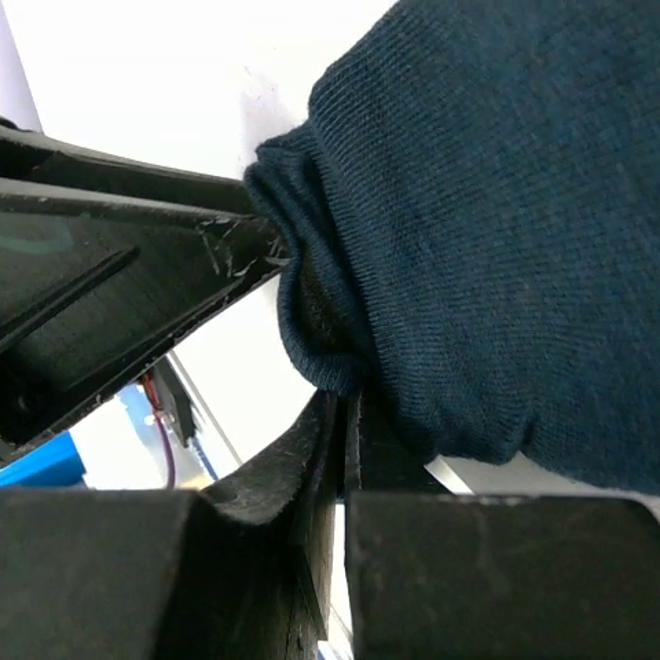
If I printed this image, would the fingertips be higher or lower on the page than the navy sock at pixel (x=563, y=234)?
Lower.

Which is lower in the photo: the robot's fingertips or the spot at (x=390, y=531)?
The spot at (x=390, y=531).

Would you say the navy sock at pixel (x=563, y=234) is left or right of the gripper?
Right.

